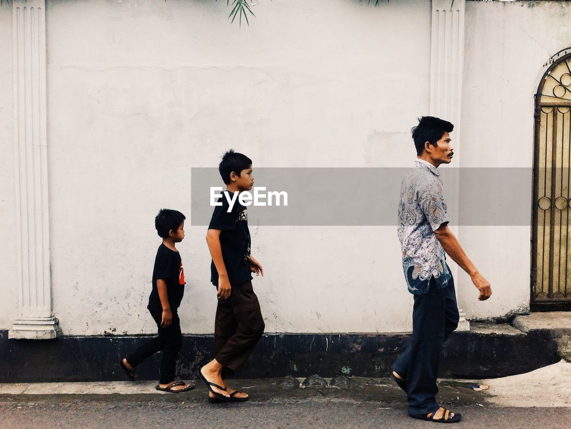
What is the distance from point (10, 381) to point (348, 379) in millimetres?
2712

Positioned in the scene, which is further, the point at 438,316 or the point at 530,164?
the point at 530,164

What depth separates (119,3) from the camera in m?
4.81

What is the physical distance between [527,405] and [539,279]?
4.62 ft

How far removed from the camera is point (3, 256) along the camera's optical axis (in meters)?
4.97

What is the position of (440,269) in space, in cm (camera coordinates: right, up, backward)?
(97, -35, -382)

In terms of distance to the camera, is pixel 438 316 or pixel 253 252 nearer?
pixel 438 316

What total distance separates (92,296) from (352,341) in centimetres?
214

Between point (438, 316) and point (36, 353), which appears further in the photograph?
point (36, 353)

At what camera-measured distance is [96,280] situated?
196 inches

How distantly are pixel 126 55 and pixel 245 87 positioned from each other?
98cm

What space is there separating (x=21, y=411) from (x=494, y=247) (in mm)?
3836

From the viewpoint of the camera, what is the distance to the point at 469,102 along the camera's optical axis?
4.98 metres

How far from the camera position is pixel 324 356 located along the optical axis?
4.93 meters

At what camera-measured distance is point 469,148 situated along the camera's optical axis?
501cm

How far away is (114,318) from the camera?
4.98 metres

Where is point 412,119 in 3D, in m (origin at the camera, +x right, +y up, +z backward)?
(1.02, 0.76, -4.85)

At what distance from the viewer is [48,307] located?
194 inches

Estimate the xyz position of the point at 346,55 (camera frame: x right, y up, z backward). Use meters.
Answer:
(0.49, 1.27, -4.83)

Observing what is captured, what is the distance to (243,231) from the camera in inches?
168

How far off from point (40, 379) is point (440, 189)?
11.5ft
